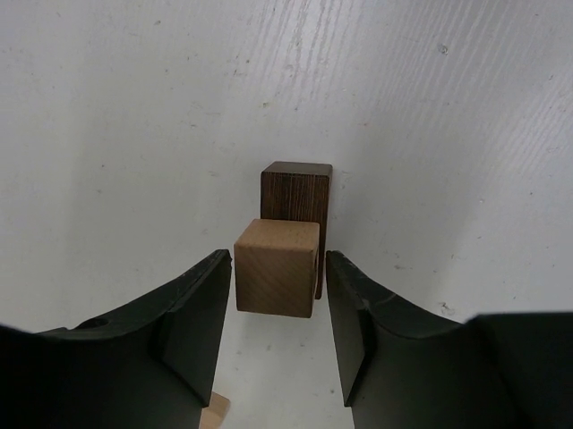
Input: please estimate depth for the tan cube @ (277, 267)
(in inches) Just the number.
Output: 5.0
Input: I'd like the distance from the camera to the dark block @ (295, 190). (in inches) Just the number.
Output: 5.8
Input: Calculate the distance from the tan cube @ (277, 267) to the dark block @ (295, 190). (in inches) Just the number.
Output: 1.4
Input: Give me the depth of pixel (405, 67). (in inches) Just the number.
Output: 6.0
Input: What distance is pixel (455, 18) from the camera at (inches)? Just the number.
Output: 5.7
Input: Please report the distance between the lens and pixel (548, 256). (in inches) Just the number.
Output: 6.7
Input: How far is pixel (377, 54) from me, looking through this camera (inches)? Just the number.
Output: 6.0
